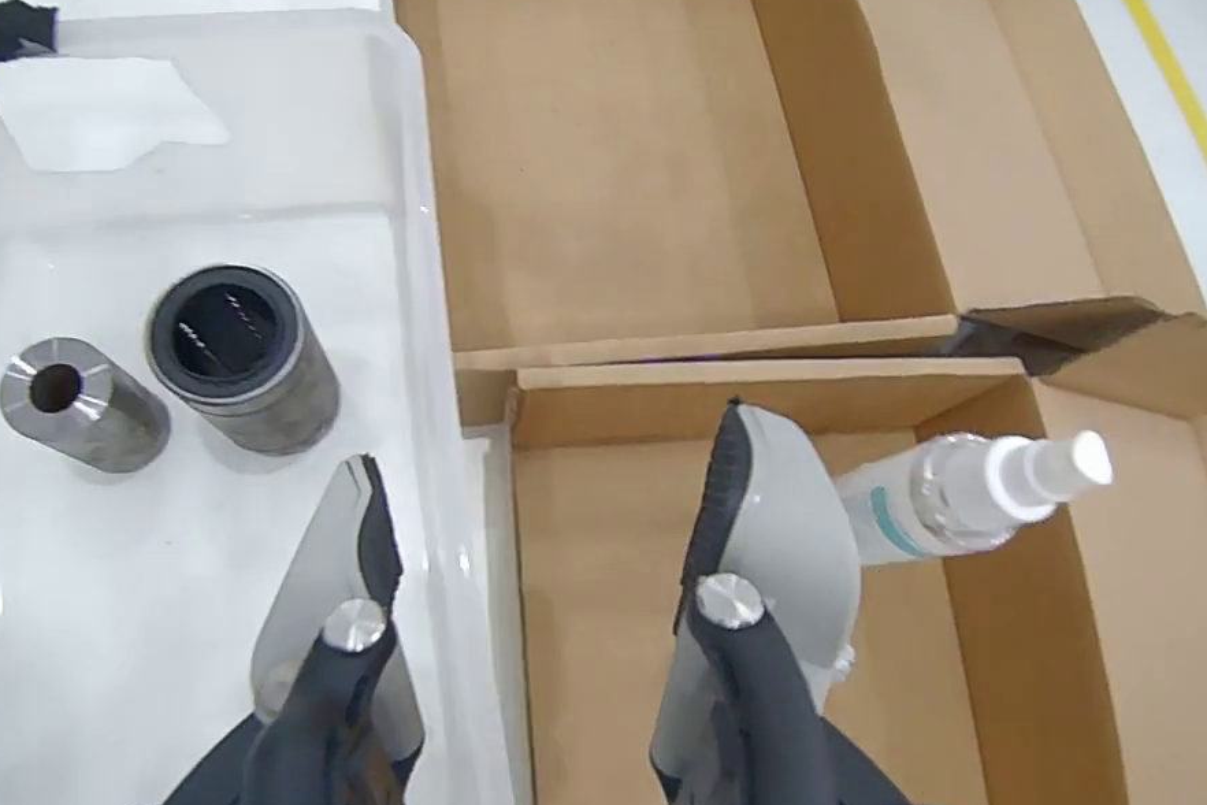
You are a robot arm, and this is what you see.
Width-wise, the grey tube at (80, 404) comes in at 37 millimeters.
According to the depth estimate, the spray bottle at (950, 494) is 203 millimeters from the camera.
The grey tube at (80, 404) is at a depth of 219 millimeters.
